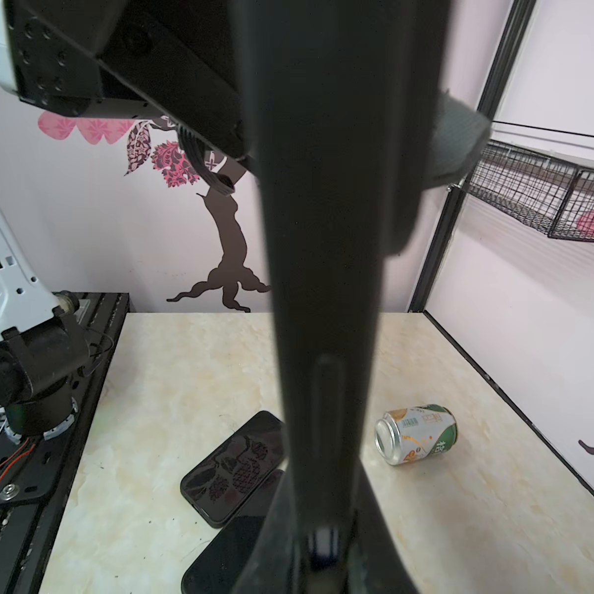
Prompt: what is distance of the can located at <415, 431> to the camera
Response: About 46.3 centimeters.

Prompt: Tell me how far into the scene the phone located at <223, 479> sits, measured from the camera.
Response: Its depth is about 40.6 centimeters.

